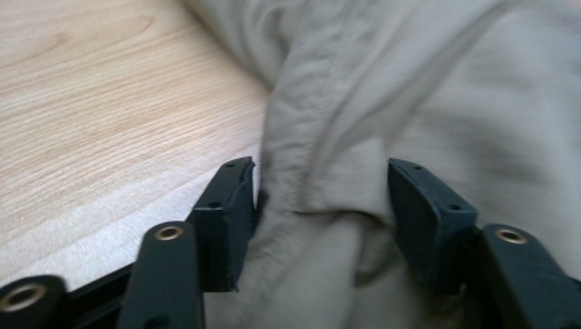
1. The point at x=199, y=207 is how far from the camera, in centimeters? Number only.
7.1
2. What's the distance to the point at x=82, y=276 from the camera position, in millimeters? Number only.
97
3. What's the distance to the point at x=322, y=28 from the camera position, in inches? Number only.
4.9
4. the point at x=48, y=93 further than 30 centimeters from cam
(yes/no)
no
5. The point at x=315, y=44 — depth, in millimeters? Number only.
123
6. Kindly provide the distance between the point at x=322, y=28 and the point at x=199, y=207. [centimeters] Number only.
9.4
